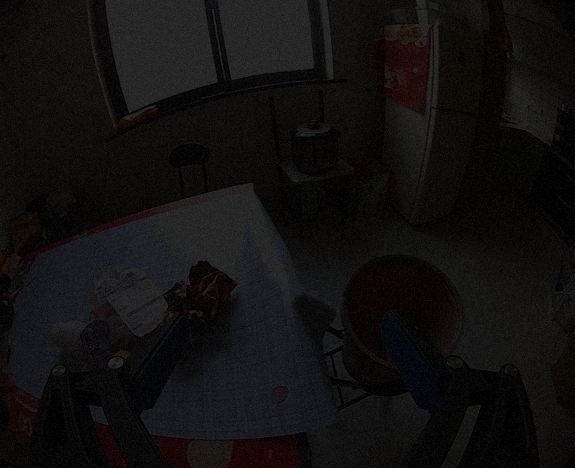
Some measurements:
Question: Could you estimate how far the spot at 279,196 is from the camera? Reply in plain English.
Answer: 1.80m from the camera.

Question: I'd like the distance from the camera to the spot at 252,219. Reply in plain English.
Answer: It's 0.57m away.

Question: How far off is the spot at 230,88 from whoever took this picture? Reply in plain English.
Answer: 1.29m.

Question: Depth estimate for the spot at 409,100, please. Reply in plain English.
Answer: Approximately 1.14m.

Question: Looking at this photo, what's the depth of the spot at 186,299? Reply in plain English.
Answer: The spot at 186,299 sits about 0.37m away.

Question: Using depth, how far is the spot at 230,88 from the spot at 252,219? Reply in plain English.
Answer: roughly 1.19m

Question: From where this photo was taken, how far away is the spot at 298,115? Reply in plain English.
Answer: Maybe 1.44m.

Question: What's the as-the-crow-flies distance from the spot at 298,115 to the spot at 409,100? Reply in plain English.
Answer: It's about 0.73m.

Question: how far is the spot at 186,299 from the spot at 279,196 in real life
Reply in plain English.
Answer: About 1.50m apart.

